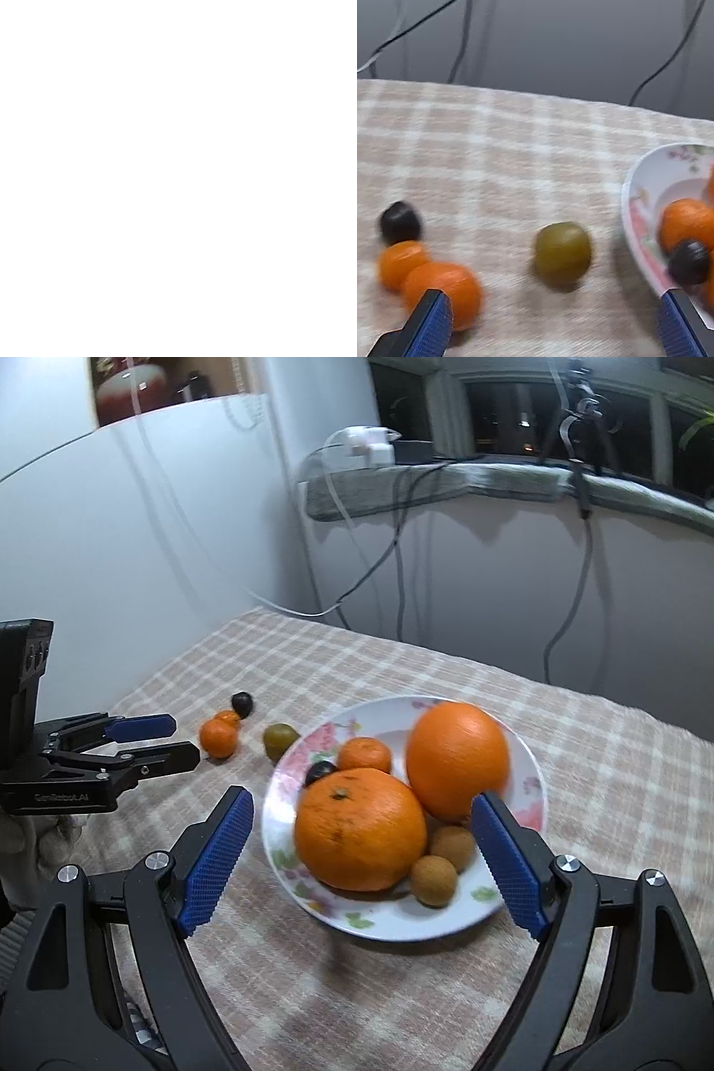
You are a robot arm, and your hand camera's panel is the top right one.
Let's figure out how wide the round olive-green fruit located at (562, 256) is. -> 3.1 cm.
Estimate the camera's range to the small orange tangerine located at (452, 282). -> 16.0 cm.
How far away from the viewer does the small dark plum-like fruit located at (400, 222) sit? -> 19.3 cm.
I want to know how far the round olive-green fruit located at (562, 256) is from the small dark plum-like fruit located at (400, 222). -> 8.8 cm.
